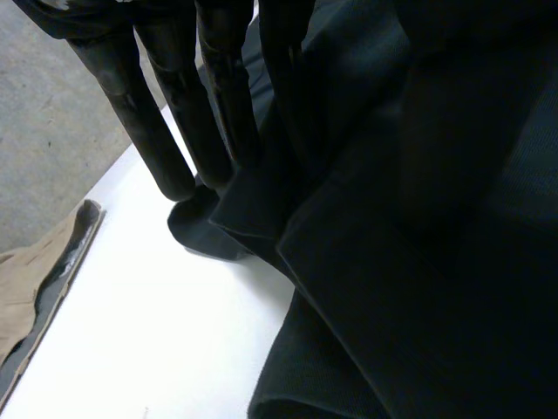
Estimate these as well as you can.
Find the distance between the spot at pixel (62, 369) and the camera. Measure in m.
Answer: 0.263 metres.
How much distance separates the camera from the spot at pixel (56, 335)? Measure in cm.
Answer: 30.9 centimetres.
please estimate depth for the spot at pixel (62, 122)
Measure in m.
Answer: 0.600 metres.
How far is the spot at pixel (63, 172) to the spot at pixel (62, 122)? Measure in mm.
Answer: 88 millimetres.
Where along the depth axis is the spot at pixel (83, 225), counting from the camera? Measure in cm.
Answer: 42.9 centimetres.
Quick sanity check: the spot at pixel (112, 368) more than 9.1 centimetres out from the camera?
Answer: Yes.
